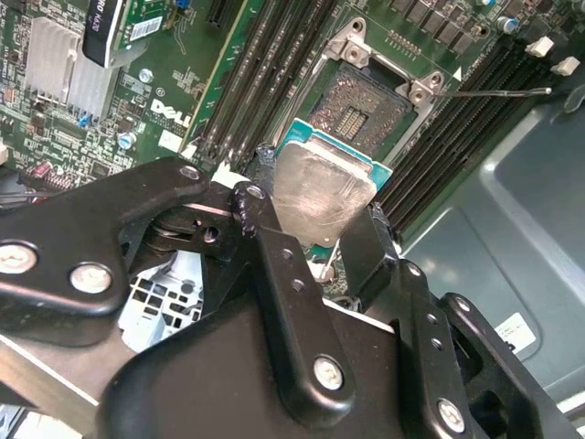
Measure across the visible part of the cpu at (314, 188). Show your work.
Actual span ≈ 4.0 cm
Opposite edges: (274, 166), (357, 212)
Span in pixels = √((357 − 274)² + (212 − 166)²) = 95 px
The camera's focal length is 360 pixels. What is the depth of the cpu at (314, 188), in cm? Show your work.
Distance = focal length × actual span / span in pixels = 360 × 4.0 / 95 = 15.2 cm
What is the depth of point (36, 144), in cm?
23.8
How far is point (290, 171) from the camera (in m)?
0.140
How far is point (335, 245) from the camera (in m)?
0.163
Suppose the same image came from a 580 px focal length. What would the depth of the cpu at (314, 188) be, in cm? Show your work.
Distance = focal length × actual span / span in pixels = 580 × 4.0 / 95 = 24.4 cm
